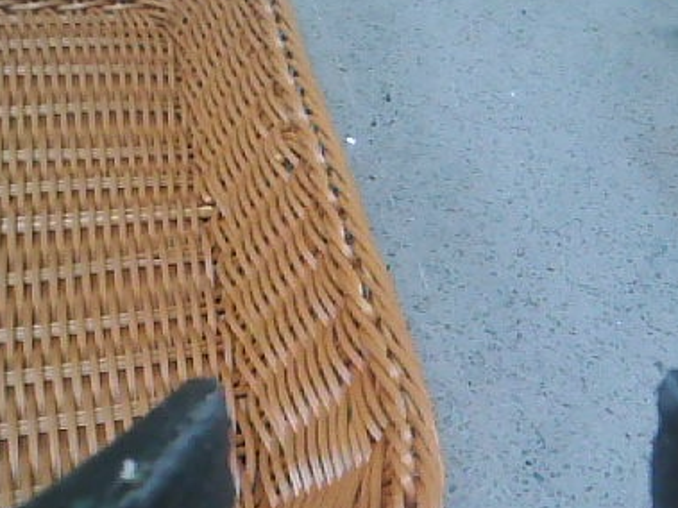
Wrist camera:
Looking across the image horizontally, which side of the brown basket @ [115, 217] are the gripper fingers on? Right.
i'm wondering: would 0.39 m forward take the fingertips past the brown basket @ [115, 217]? Yes.
